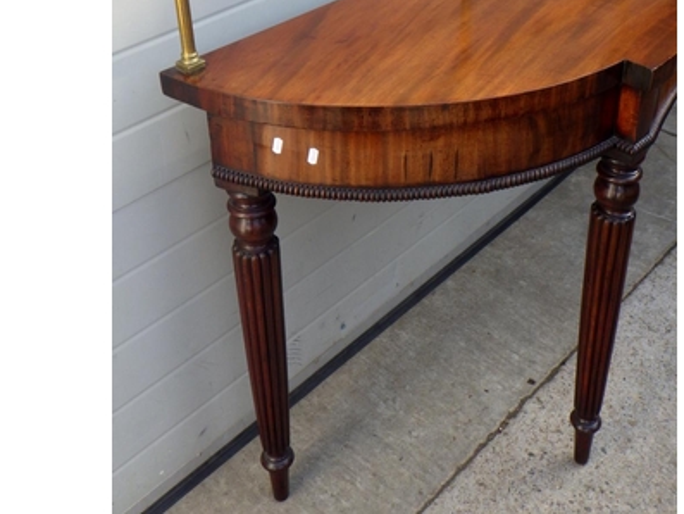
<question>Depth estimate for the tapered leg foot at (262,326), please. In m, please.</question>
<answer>3.107 m</answer>
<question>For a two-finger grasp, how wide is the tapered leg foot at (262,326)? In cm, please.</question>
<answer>9.0 cm</answer>
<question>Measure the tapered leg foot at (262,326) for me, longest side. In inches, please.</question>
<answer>26.8 in</answer>
